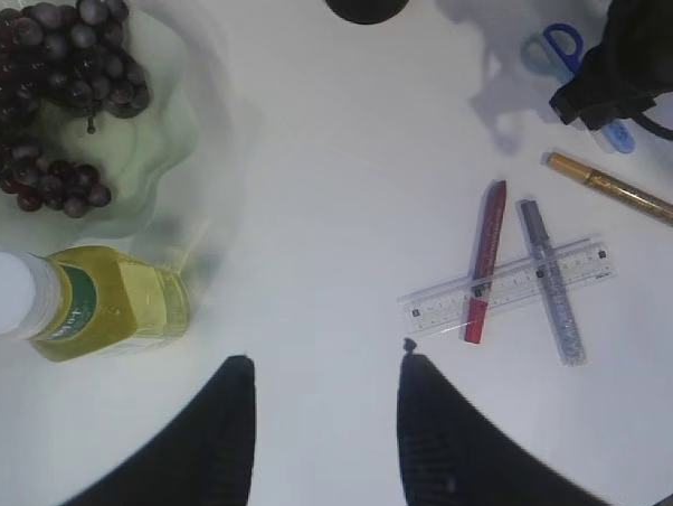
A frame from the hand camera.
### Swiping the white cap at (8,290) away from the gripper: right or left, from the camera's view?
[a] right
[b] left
b

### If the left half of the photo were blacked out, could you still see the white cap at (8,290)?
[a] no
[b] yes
a

